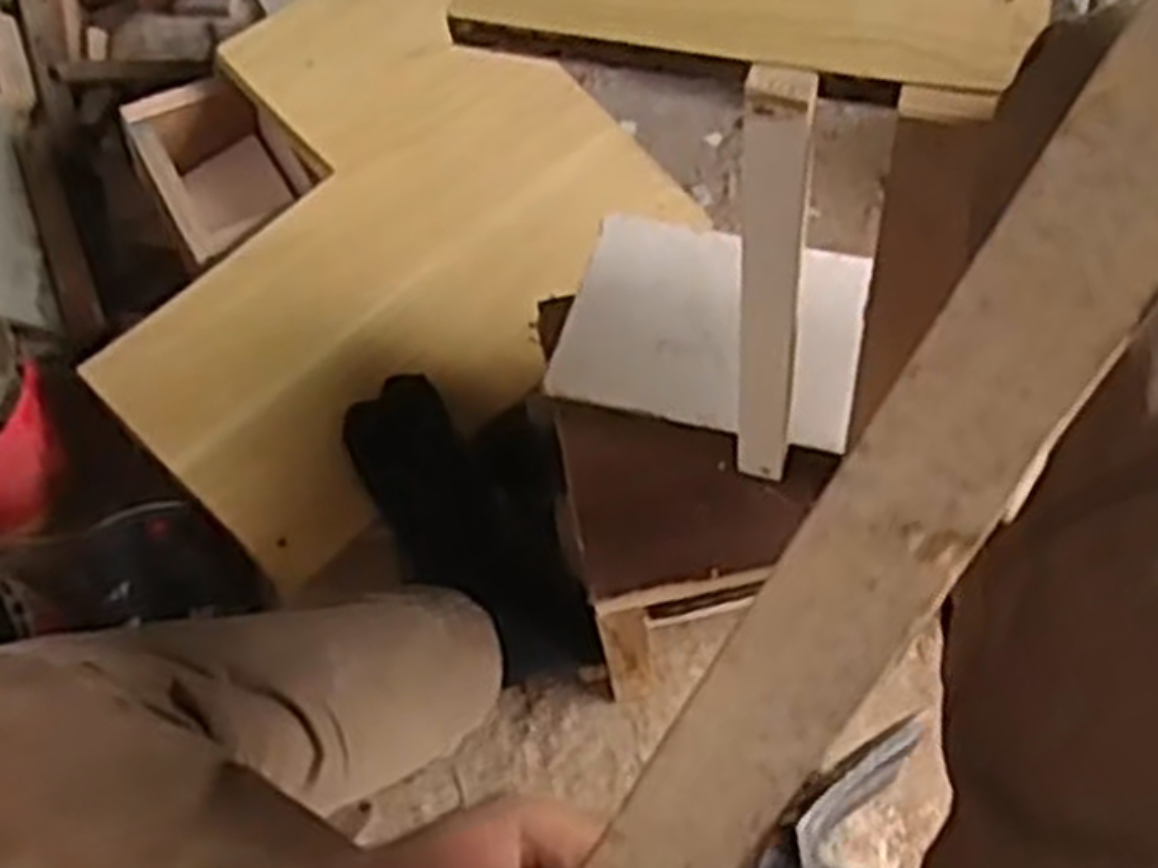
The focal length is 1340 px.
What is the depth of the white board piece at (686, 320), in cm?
88.0
